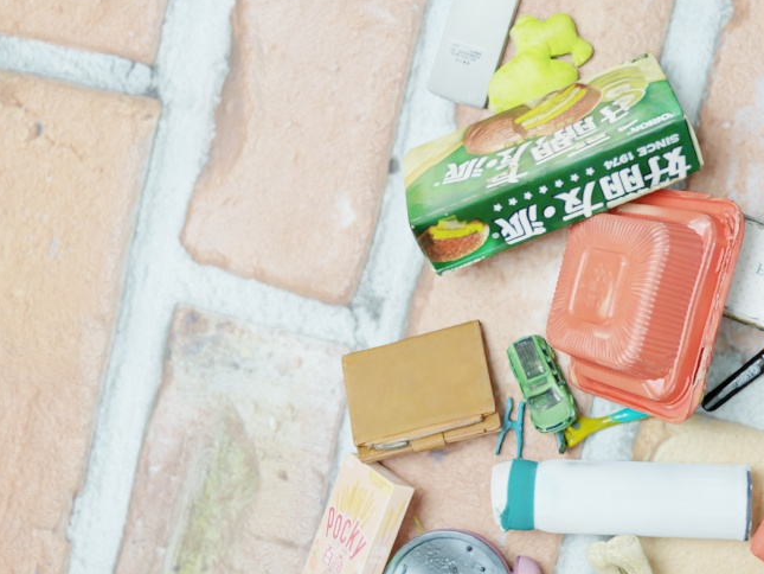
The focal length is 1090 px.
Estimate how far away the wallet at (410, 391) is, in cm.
96.3
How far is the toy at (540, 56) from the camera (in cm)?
95.1
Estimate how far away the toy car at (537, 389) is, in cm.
95.7
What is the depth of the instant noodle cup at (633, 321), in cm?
89.2
